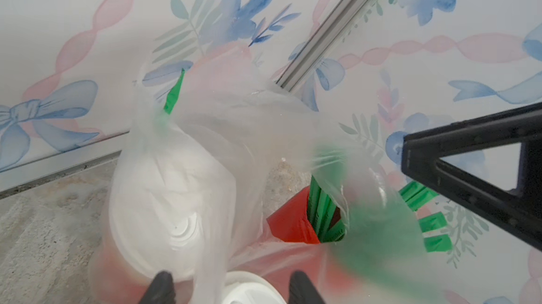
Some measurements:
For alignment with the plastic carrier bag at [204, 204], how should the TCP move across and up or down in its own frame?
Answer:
left 2.2 cm, then down 6.8 cm
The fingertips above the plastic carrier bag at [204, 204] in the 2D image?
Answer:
no
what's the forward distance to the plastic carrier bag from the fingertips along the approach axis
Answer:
about 10.4 cm
